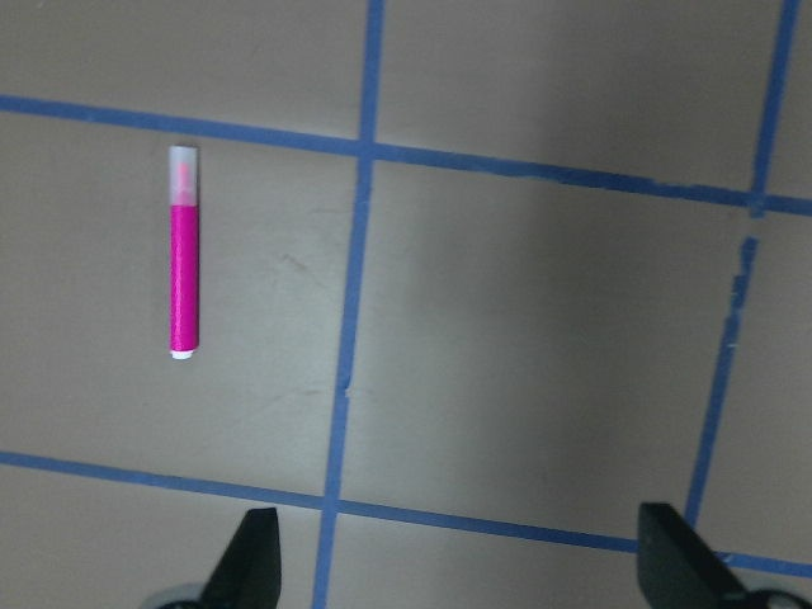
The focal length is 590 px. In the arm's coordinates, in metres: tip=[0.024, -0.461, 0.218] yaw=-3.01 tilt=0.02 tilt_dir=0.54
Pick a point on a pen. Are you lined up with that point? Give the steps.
Pen: pixel (184, 254)
Going straight down, the gripper lands at: (436, 354)
Offset right in the image ≈ -0.155 m
Offset up in the image ≈ 0.068 m
Image right, in the arm's axes = (cos(yaw), sin(yaw)) = (cos(-3.01), sin(-3.01)) = (-0.991, -0.131)
Image up, in the arm's axes = (-sin(yaw), cos(yaw)) = (0.131, -0.991)
Move = offset right × image right + offset up × image up = -0.155 × (-0.991, -0.131) + 0.068 × (0.131, -0.991) = (0.163, -0.047) m
Goal = tip + move = (0.024, -0.461) + (0.163, -0.047) = (0.187, -0.508) m
Distance to move = √(0.163² + (-0.047)²) = 0.170 m
Lined up (within 0.02 m)? 0.170 ≥ 0.02, so no
